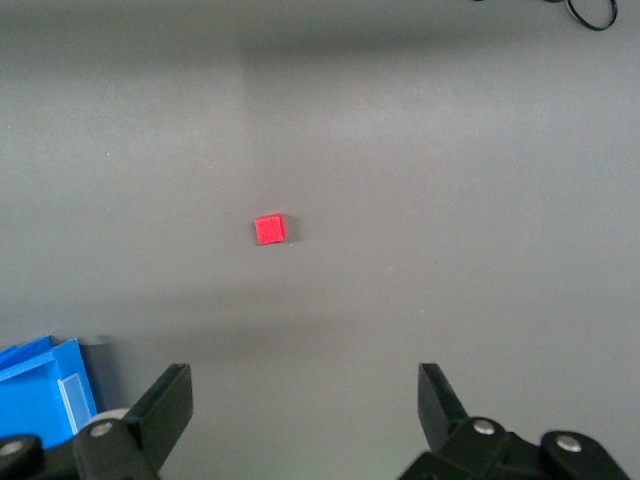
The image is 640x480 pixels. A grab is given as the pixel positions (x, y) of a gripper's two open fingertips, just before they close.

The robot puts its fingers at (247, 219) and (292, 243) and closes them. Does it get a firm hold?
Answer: Yes

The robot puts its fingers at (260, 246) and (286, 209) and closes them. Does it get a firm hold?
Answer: Yes

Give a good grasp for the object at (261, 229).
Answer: [[253, 230], [291, 224]]

